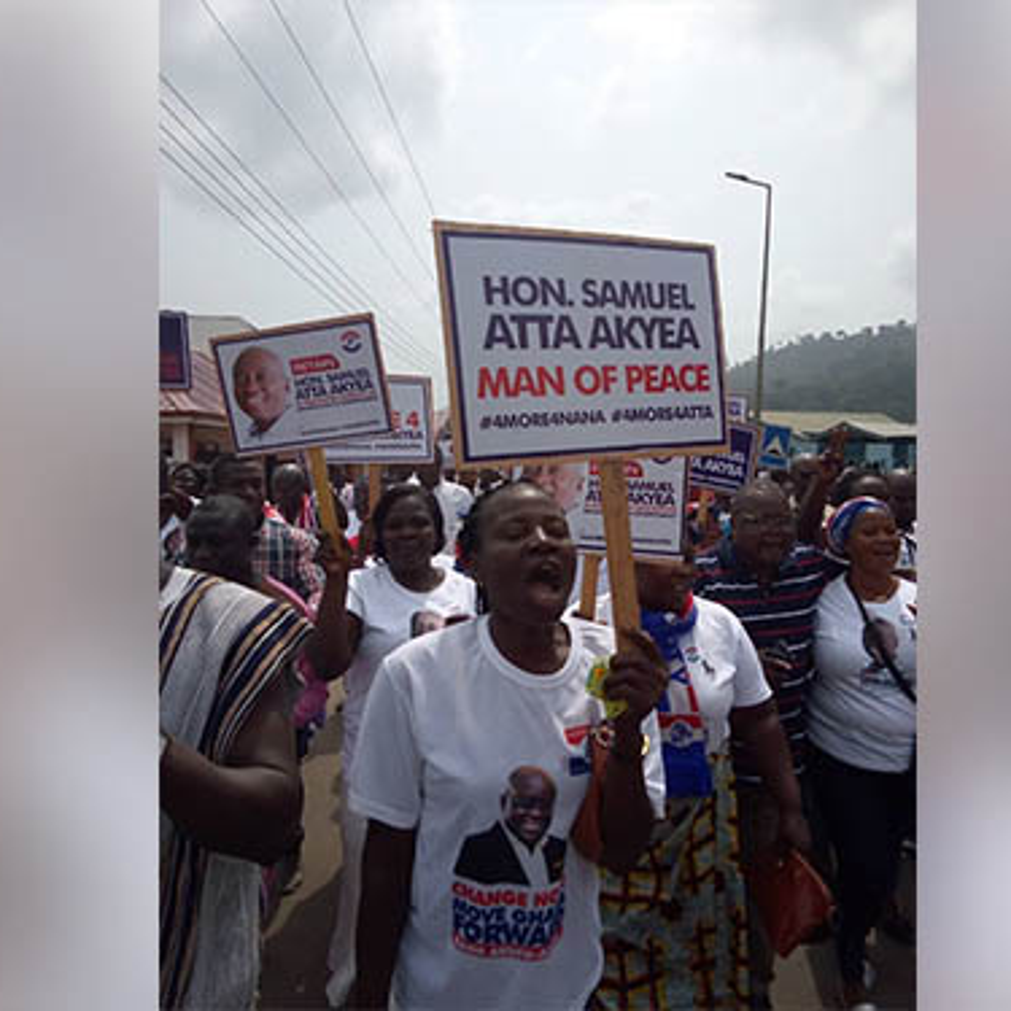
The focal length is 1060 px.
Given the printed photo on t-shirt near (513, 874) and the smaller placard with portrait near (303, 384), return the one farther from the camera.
The smaller placard with portrait

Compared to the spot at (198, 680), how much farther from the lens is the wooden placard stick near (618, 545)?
0.32 m

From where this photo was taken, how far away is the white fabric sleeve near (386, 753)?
1.68 m

